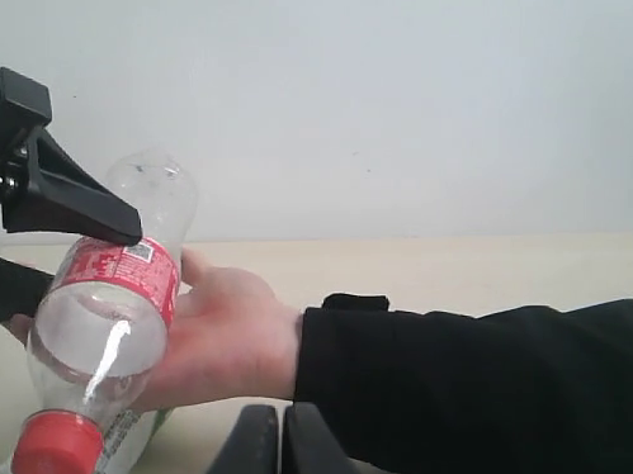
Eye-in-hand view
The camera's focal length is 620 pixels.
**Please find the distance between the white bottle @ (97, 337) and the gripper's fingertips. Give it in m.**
0.146 metres.

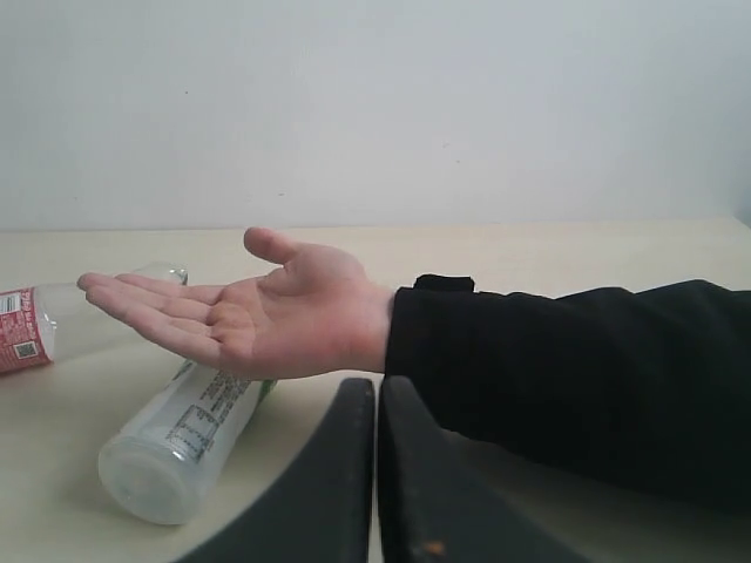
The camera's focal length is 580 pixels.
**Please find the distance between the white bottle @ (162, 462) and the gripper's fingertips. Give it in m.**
0.226 metres.

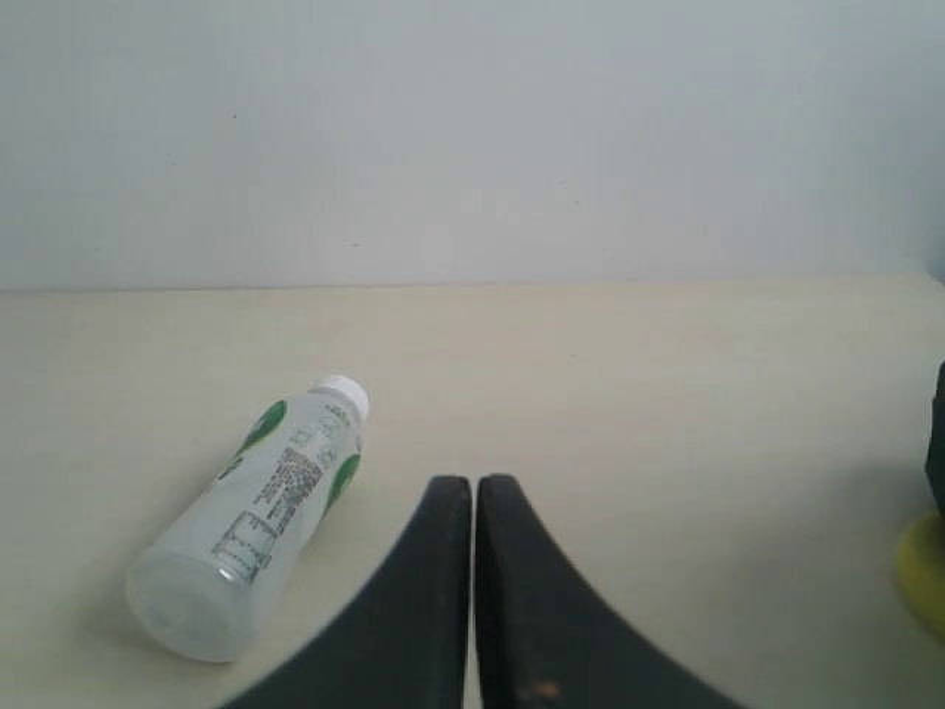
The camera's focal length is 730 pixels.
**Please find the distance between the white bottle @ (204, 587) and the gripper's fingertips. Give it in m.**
0.228 metres.

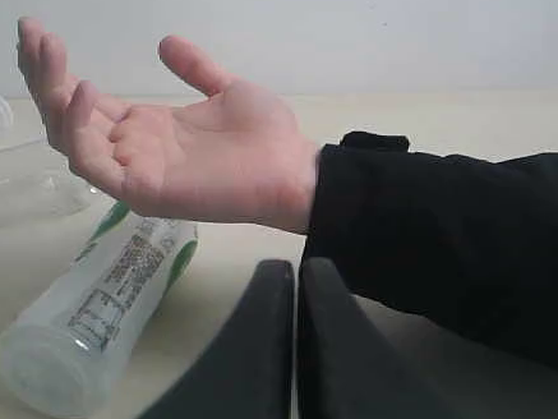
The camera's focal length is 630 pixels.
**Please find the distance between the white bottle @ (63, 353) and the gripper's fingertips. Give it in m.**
0.227 metres.

